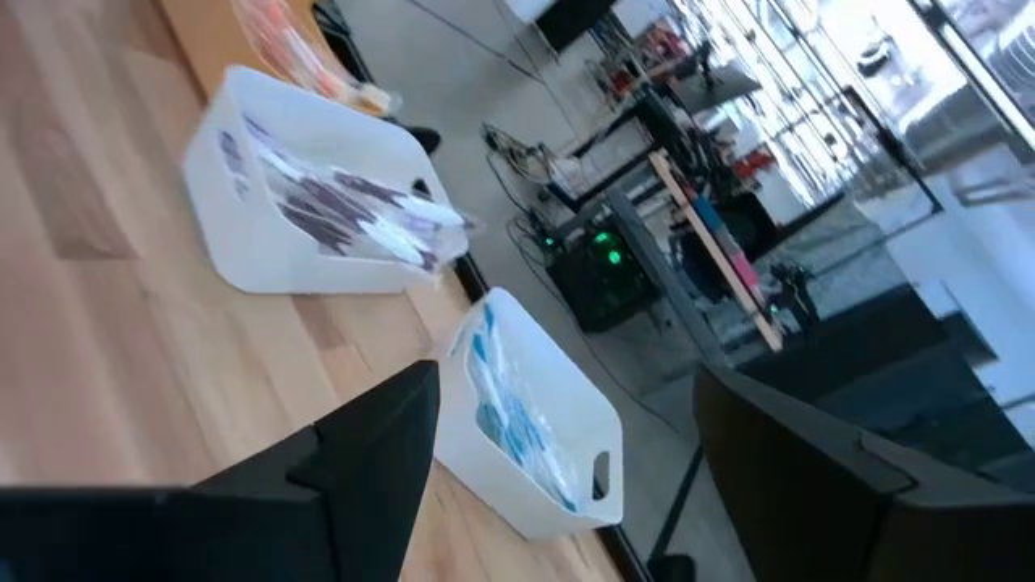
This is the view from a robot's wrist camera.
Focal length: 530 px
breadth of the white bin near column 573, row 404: 200 mm.
